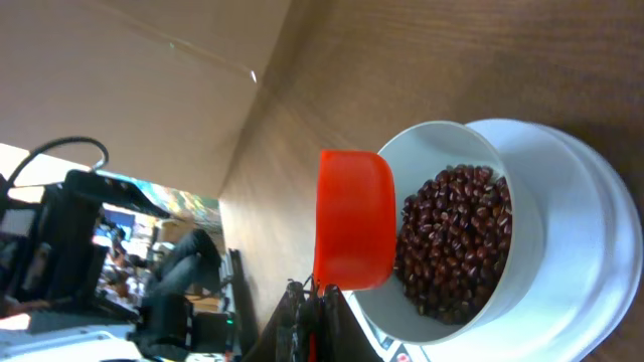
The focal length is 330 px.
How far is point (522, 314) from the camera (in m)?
0.163
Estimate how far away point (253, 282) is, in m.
0.599
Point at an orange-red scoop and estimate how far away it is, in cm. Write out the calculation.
Pixel: (356, 201)
Opposite edges: (354, 151), (354, 289)
Size in the image = 289 - 151 = 138 px
Physical size ~ 4.9 cm
Depth = focal length * physical size / size in the image = 330 * 4.9 / 138 = 11.7 cm
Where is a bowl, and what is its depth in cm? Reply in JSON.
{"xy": [437, 145], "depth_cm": 20.0}
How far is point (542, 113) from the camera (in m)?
0.218
